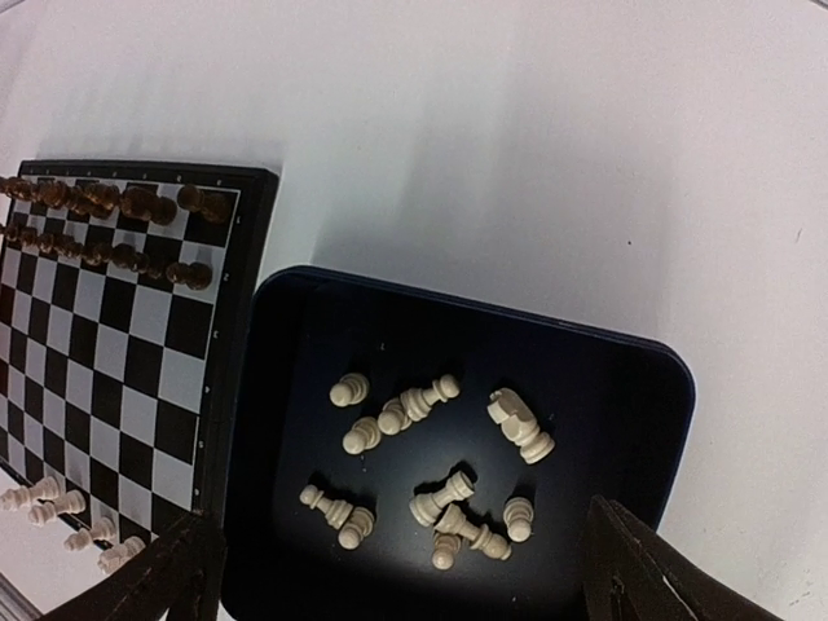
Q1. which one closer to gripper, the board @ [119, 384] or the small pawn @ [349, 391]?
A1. small pawn

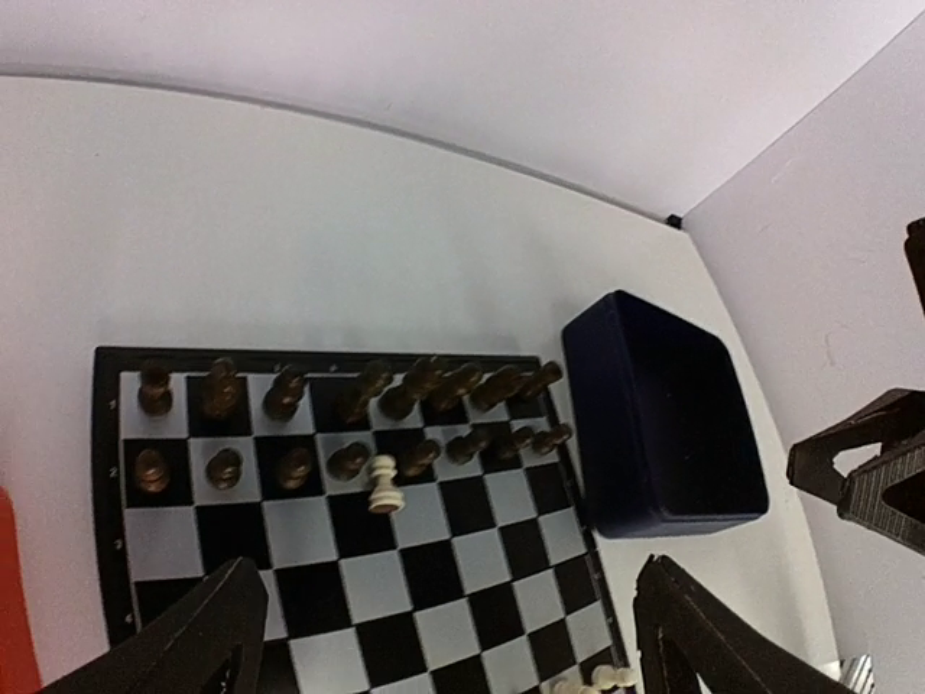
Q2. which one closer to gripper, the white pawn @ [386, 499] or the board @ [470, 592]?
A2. white pawn

